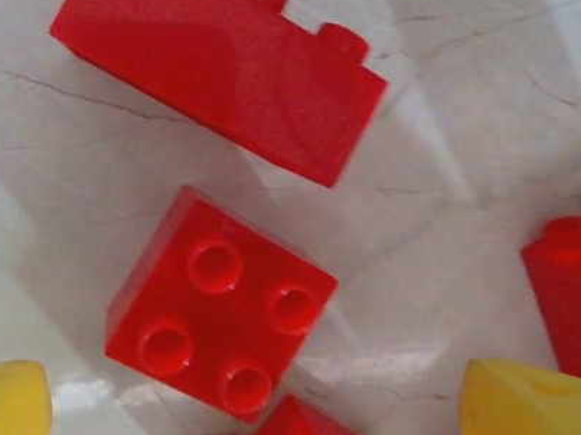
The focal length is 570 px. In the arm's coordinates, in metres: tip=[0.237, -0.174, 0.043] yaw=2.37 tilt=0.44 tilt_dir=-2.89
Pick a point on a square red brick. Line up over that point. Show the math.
Square red brick: at (219, 304)
Spot straight below the gripper: (245, 374)
Offset right in the image ≈ -0.005 m
Offset up in the image ≈ 0.012 m
Image right, in the arm's axes = (cos(yaw), sin(yaw)) = (cos(2.37), sin(2.37)) = (-0.717, 0.697)
Image up, in the arm's axes = (-sin(yaw), cos(yaw)) = (-0.697, -0.717)
Move = offset right × image right + offset up × image up = -0.005 × (-0.717, 0.697) + 0.012 × (-0.697, -0.717) = (-0.005, -0.012) m
Target = tip + move = (0.237, -0.174) + (-0.005, -0.012) = (0.232, -0.186) m
Length of the move = √((-0.005)² + (-0.012)²) = 0.013 m
Lined up before moving (within 0.02 m)? 0.013 < 0.02, so yes
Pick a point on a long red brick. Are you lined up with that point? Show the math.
Long red brick: at (218, 66)
Spot straight below the gripper: (245, 374)
Offset right in the image ≈ -0.007 m
Offset up in the image ≈ 0.052 m
Image right, in the arm's axes = (cos(yaw), sin(yaw)) = (cos(2.37), sin(2.37)) = (-0.717, 0.697)
Image up, in the arm's axes = (-sin(yaw), cos(yaw)) = (-0.697, -0.717)
Move = offset right × image right + offset up × image up = -0.007 × (-0.717, 0.697) + 0.052 × (-0.697, -0.717) = (-0.031, -0.042) m
Target = tip + move = (0.237, -0.174) + (-0.031, -0.042) = (0.206, -0.216) m
Length of the move = √((-0.031)² + (-0.042)²) = 0.052 m
Lined up (within 0.02 m)? 0.052 ≥ 0.02, so no
